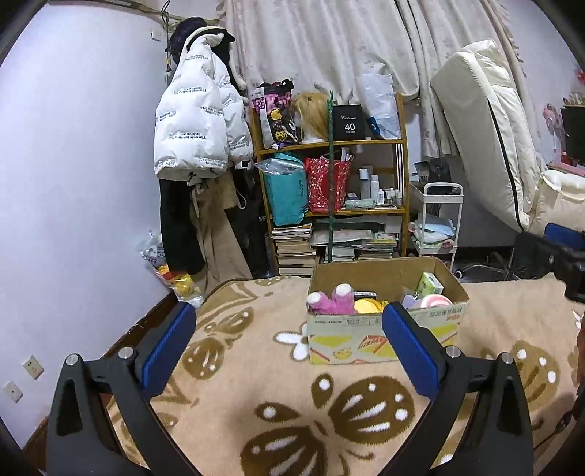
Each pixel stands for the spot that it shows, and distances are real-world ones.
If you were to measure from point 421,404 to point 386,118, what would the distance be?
39.94 inches

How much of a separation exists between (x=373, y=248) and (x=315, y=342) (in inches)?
34.64

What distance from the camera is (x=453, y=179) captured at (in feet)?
3.373

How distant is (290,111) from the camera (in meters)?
0.946

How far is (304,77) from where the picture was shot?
97.7 cm

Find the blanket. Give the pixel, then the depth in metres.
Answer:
(255, 369), 0.318 metres

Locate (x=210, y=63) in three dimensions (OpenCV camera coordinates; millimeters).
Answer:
(-344, -761, 717)

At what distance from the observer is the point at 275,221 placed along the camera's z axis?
1077 mm

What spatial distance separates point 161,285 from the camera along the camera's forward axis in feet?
3.630

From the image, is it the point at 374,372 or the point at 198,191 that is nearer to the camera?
the point at 374,372

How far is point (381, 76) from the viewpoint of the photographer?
778mm

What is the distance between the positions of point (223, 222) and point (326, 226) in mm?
505

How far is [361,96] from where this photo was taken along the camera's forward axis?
33.75 inches

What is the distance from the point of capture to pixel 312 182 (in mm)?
1008

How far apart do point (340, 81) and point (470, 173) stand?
2.550ft

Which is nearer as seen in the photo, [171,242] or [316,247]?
[171,242]

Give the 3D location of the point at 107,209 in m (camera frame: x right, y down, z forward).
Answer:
(-0.855, -0.137, 0.801)

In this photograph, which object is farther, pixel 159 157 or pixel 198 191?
pixel 198 191
